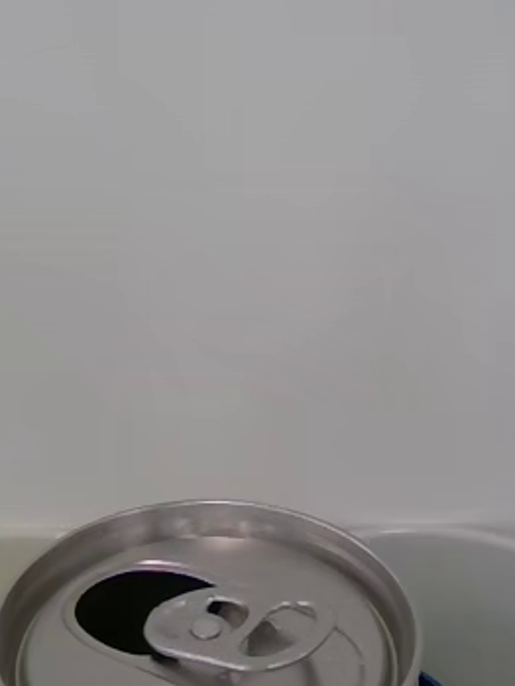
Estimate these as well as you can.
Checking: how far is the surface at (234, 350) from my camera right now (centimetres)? Looks like 35.4 centimetres.
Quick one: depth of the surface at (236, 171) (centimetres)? 32.1 centimetres or so.
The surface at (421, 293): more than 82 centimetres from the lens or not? no
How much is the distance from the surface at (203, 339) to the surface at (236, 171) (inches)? Approximately 3.0 inches.
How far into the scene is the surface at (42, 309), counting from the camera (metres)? Close to 0.361 metres.
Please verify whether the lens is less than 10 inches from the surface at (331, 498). no
